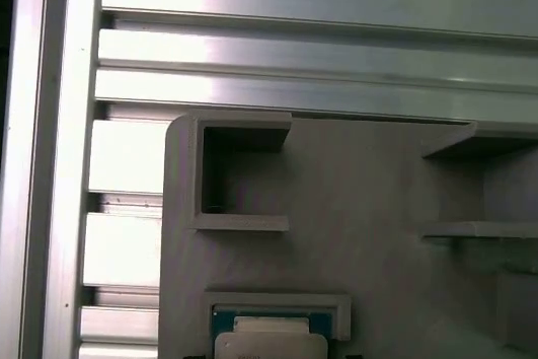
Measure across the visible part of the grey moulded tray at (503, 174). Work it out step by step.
Physical span ≈ 3.8 cm
Opposite edges: (497, 123), (497, 236)
Apparent span = 236 - 123 = 113 px
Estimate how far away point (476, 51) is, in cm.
18.0
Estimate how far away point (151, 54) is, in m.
0.176
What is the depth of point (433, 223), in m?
0.166
